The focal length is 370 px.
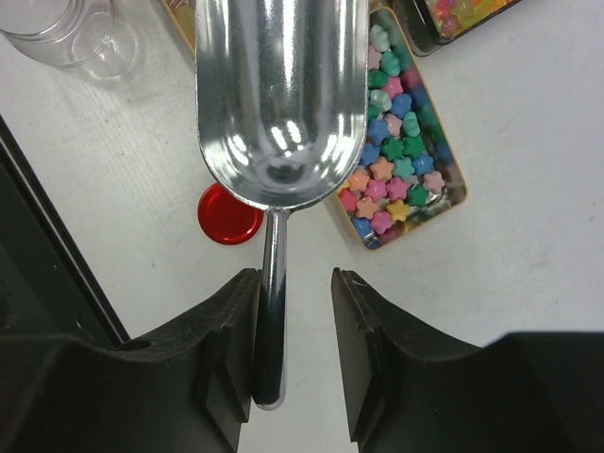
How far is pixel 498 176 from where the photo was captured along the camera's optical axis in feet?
1.317

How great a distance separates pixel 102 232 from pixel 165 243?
0.060 meters

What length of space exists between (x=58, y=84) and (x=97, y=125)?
0.154 ft

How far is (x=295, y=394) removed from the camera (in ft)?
1.370

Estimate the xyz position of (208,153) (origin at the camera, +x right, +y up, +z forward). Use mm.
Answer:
(-31, 24, 125)

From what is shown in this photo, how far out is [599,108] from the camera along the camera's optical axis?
401mm

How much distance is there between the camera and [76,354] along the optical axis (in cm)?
3.4

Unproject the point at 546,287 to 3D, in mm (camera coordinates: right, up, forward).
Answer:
(293, -74, 436)

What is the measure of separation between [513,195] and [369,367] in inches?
15.66

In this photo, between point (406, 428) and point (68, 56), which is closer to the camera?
point (406, 428)

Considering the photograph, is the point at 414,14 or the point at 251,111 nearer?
the point at 251,111

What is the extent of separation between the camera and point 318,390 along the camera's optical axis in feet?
1.379

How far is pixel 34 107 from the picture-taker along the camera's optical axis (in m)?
0.331

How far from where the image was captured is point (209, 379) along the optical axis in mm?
69

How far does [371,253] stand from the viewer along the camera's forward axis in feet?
1.306

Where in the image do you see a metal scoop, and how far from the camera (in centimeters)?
(280, 94), 11.9 centimeters

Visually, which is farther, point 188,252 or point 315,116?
point 188,252
